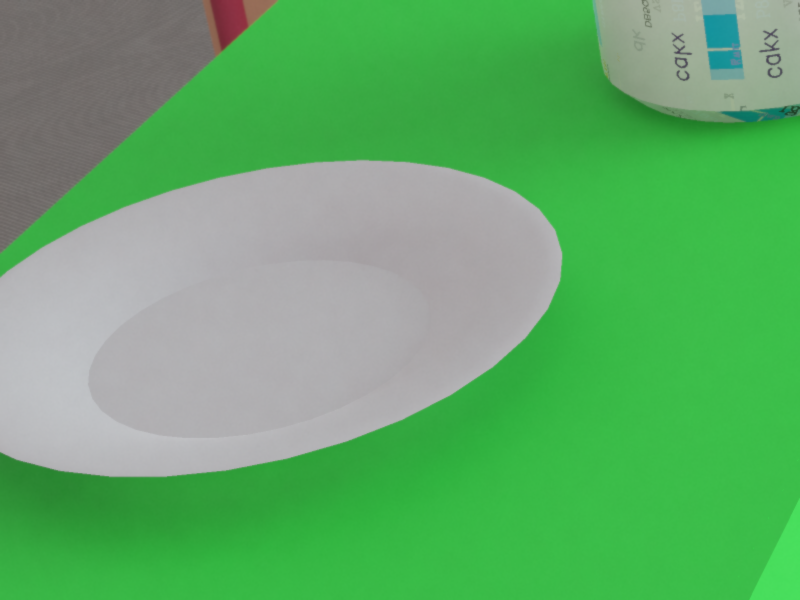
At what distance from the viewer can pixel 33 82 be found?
423.6 centimetres

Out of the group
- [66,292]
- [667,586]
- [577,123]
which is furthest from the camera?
[577,123]

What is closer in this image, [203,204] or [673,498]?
[673,498]

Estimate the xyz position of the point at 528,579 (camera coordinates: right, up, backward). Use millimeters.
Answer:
(24, -53, -468)

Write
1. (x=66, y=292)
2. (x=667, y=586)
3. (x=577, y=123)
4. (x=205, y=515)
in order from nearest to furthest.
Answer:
(x=667, y=586)
(x=205, y=515)
(x=66, y=292)
(x=577, y=123)

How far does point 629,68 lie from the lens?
636 millimetres

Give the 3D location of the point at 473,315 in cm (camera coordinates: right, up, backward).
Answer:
(1.6, -0.3, -54.1)

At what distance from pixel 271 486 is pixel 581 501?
0.221ft

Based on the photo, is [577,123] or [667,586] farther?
[577,123]

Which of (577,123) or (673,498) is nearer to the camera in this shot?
(673,498)

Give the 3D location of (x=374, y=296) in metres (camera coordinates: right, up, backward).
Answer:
(-0.006, 0.001, -0.572)

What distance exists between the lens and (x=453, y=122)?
2.166ft

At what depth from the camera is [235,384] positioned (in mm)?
547

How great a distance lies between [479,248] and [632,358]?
5.2cm

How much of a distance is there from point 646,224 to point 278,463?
119mm

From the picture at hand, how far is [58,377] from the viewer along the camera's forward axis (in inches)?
21.94

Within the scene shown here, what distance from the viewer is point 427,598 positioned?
0.47m

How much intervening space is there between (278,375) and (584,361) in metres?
0.07

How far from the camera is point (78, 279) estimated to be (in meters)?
0.59

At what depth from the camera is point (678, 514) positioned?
47.8cm

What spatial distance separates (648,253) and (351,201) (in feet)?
0.25

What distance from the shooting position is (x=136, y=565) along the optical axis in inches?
19.56

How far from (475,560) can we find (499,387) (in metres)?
0.07
